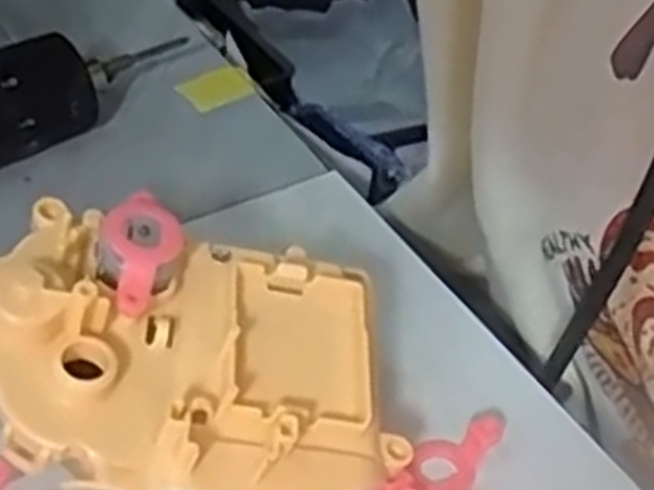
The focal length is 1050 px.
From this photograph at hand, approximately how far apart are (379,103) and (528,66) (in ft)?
4.837

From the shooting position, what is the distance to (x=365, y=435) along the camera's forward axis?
235 mm

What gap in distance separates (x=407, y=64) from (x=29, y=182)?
1494 millimetres

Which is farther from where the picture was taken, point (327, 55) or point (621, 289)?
point (327, 55)

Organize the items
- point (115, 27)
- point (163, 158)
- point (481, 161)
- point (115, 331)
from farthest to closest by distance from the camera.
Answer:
point (115, 27) → point (163, 158) → point (481, 161) → point (115, 331)

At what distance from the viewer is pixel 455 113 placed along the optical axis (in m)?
0.292

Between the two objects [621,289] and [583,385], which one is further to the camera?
[583,385]

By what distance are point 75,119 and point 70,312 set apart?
15.2cm

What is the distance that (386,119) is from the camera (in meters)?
1.677

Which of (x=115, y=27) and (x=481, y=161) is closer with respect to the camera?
(x=481, y=161)

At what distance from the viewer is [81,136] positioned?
361mm

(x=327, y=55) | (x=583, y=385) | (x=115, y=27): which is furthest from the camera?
(x=327, y=55)

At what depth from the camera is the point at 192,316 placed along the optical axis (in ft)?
0.783

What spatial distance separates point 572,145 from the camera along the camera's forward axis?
24.8cm

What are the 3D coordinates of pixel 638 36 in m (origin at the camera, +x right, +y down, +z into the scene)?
(0.065, -0.043, 0.216)

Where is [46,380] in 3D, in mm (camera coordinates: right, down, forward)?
(-57, 28, 217)

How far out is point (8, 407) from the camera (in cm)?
21.4

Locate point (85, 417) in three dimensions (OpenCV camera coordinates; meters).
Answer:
(-0.049, 0.035, 0.218)

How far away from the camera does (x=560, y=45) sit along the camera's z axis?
0.240 meters

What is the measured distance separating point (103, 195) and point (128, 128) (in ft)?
0.100

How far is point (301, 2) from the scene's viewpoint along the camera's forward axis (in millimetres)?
1848

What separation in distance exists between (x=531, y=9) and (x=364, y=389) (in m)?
0.096

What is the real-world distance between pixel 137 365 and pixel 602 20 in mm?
125
